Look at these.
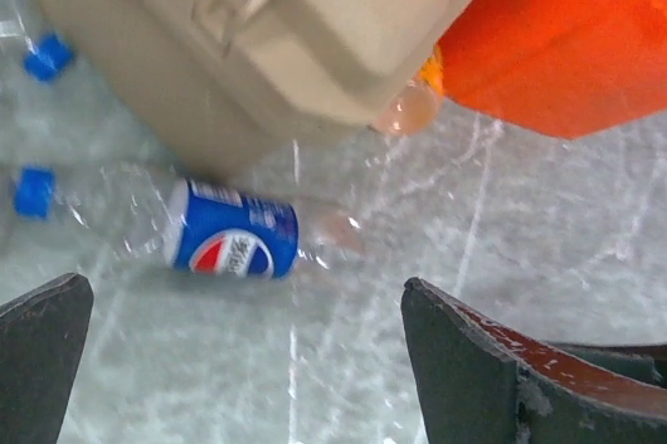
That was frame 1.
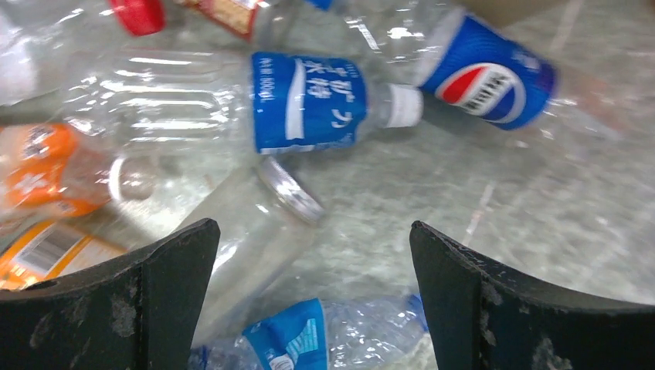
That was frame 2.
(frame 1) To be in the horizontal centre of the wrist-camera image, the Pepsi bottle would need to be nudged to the right.
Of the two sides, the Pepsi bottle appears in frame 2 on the right.
